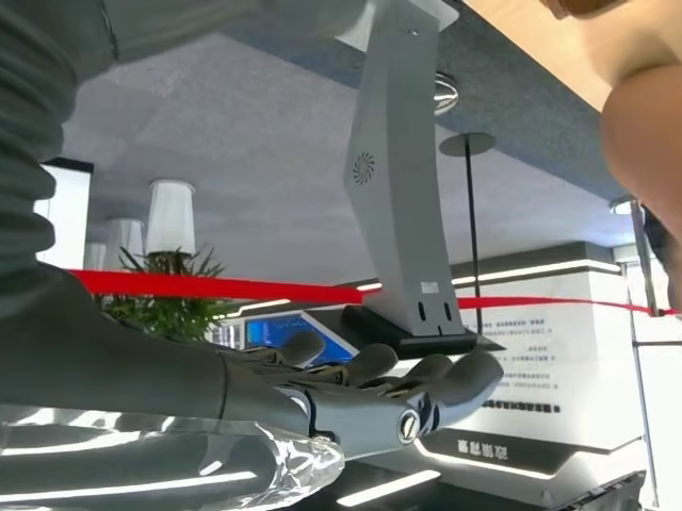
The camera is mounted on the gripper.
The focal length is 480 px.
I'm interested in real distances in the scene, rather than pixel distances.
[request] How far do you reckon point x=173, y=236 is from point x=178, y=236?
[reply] Estimated: 0.1 ft.
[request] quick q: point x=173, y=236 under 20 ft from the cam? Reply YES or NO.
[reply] YES
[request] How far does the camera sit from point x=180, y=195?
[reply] About 10.5 ft.
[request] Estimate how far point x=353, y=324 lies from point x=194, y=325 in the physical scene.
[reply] It's about 6.6 ft.
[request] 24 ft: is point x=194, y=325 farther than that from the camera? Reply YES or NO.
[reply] NO
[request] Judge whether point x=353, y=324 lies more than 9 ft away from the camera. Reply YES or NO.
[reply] NO
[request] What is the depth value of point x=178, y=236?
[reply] Somewhere near 10.3 ft.
